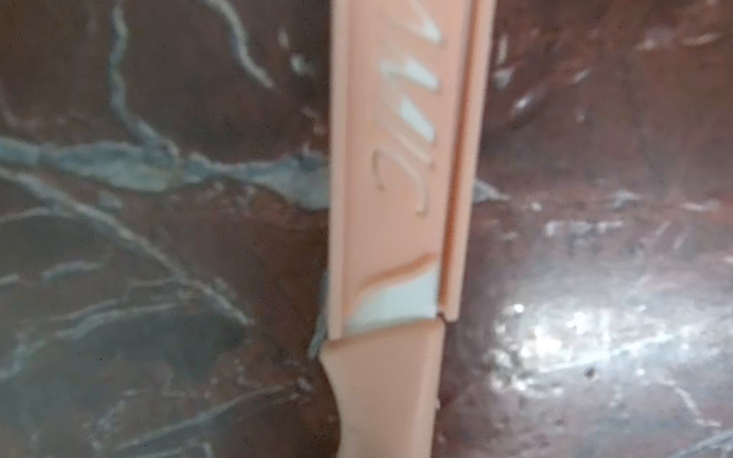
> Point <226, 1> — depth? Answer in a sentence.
In camera coordinates, point <226, 1> has a depth of 6.4 centimeters.
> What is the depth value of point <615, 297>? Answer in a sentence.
Point <615, 297> sits 7.7 centimeters from the camera.
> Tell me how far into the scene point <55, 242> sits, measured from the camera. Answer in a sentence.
Measured from the camera, point <55, 242> is 7.4 centimeters away.
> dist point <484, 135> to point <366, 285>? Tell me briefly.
Straight-line distance, point <484, 135> to point <366, 285>: 2.7 centimeters.
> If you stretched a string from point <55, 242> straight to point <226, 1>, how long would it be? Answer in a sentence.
A string stretched from point <55, 242> to point <226, 1> would measure 4.3 centimeters.
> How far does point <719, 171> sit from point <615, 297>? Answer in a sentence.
A straight line from point <615, 297> to point <719, 171> would be 2.2 centimeters long.
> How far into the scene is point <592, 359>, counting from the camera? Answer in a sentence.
The distance between the lens and point <592, 359> is 8.0 centimeters.
